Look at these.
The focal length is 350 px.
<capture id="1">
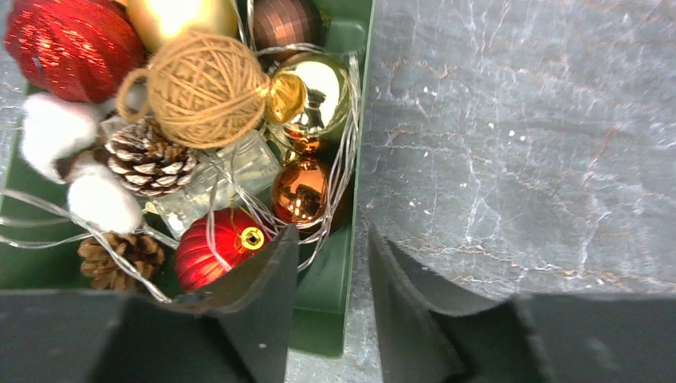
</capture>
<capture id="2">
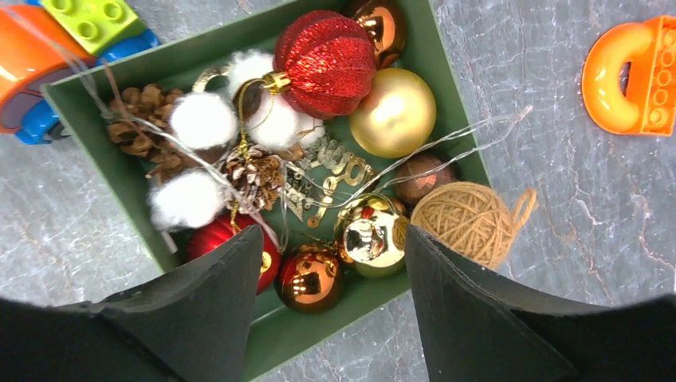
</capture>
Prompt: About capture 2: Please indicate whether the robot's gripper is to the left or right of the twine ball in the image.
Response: left

